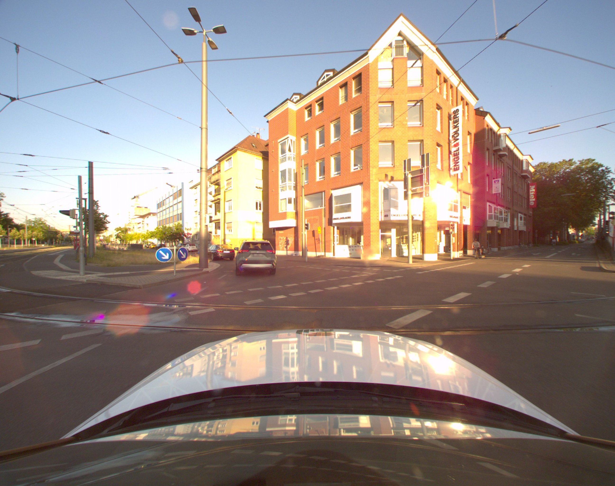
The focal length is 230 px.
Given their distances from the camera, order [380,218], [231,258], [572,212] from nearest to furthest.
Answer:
1. [380,218]
2. [231,258]
3. [572,212]

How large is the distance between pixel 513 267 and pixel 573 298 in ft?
26.6

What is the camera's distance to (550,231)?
61579mm

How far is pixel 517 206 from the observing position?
129ft

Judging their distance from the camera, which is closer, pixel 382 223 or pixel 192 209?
pixel 382 223

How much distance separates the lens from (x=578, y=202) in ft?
164

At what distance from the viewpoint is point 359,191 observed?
19.8m

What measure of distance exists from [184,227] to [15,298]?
62.4 m

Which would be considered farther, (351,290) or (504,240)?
(504,240)

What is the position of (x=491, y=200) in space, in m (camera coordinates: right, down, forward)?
(23.08, -5.23, 29.58)

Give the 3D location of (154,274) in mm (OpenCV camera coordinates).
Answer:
(-6850, 1404, 10033)

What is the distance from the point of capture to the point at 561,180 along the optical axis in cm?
5301

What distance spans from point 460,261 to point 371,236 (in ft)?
23.1

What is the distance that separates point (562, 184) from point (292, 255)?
6368 centimetres

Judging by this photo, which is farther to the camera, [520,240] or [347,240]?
[520,240]

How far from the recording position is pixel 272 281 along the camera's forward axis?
8934mm

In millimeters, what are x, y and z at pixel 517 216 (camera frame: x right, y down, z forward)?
(36417, -4335, 40757)

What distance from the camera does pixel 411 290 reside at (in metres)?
7.04

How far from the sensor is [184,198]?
62564 mm

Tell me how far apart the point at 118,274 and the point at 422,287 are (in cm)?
1297

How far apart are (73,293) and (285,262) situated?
12.6 meters

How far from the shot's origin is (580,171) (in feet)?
169

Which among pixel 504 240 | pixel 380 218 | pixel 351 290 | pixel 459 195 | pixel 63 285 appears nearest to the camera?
pixel 351 290
